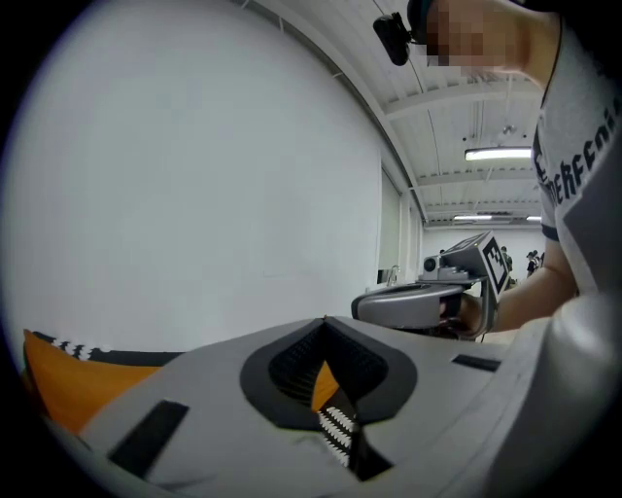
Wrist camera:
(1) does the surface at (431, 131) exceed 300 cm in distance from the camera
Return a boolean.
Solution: false
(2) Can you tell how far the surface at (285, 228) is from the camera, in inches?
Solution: 26.1 in
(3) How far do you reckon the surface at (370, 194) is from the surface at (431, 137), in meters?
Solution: 1.635 m
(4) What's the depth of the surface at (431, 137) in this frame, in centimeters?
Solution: 155.3 cm
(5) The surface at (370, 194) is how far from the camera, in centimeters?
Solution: 136.2 cm
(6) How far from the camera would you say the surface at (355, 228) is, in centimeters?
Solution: 110.2 cm
